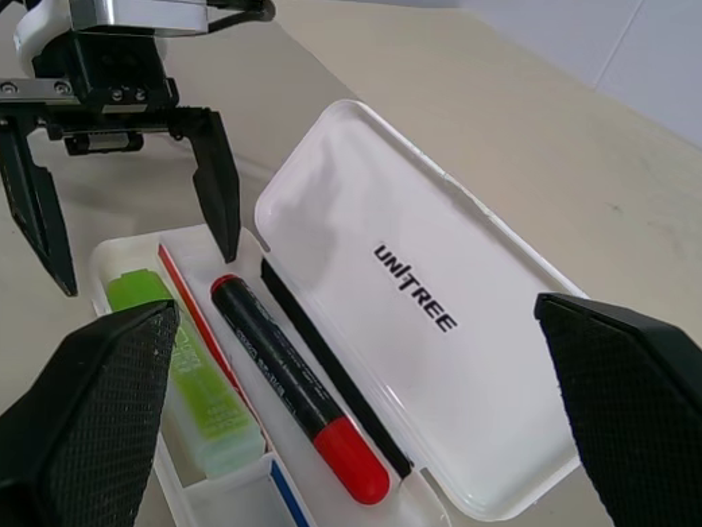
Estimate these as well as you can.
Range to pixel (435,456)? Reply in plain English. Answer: Pixel (435,456) appears at a camera distance of 21.7 cm.
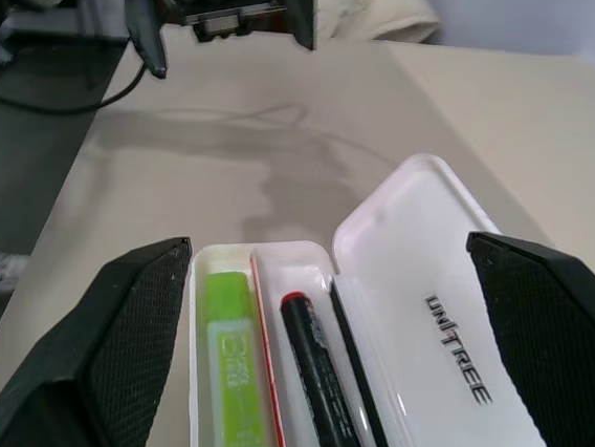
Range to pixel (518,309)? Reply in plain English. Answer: Pixel (518,309) appears at a camera distance of 8.1 cm.
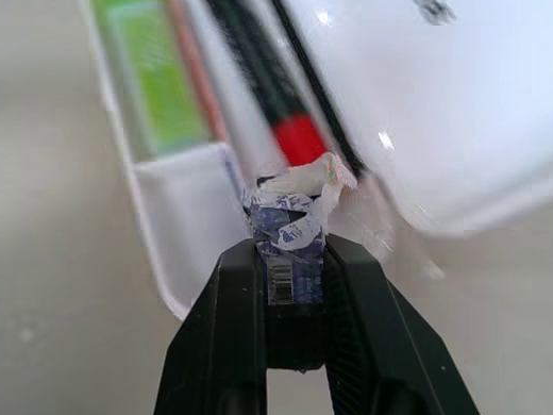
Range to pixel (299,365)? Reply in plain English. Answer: Pixel (299,365) appears at a camera distance of 8.2 cm.
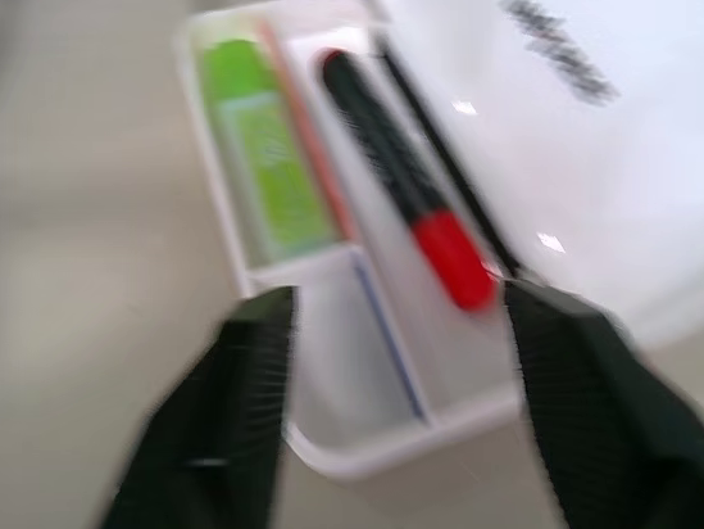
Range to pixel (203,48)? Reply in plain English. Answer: Pixel (203,48) appears at a camera distance of 22.6 cm.
